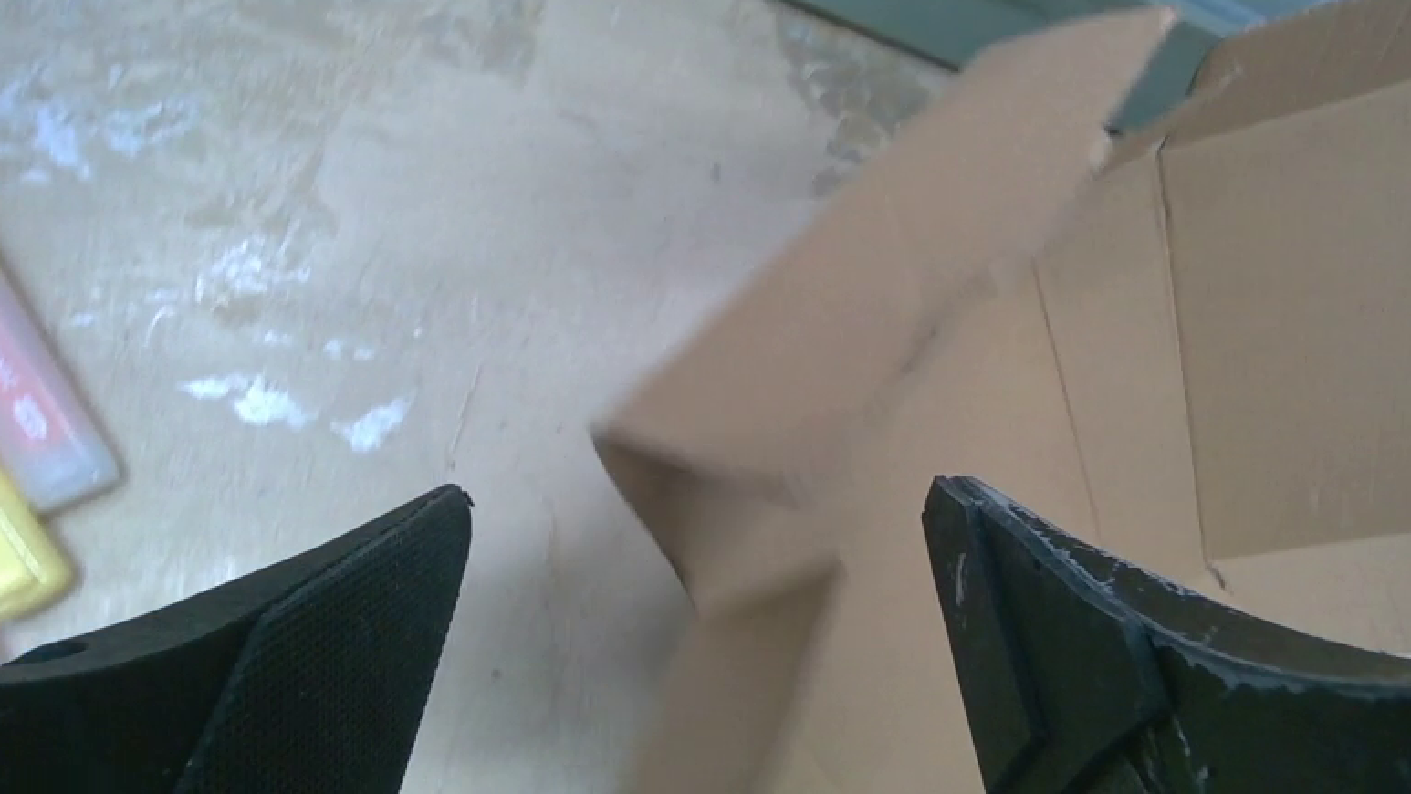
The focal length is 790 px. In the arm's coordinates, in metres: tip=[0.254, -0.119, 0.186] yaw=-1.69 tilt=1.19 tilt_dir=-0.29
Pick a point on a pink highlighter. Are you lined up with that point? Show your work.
Pink highlighter: pixel (26, 409)
Spot straight below the gripper: (543, 556)
Error right in the picture ≈ -0.162 m
Error up in the picture ≈ 0.036 m
Picture right, in the arm's axes = (cos(yaw), sin(yaw)) = (cos(-1.69), sin(-1.69)) = (-0.119, -0.993)
Picture up, in the arm's axes = (-sin(yaw), cos(yaw)) = (0.993, -0.119)
Move = error right × picture right + error up × picture up = -0.162 × (-0.119, -0.993) + 0.036 × (0.993, -0.119) = (0.055, 0.157) m
Target = tip + move = (0.254, -0.119) + (0.055, 0.157) = (0.309, 0.038) m
Distance to move = √(0.055² + 0.157²) = 0.166 m
Lined up (within 0.02 m)? 0.166 ≥ 0.02, so no
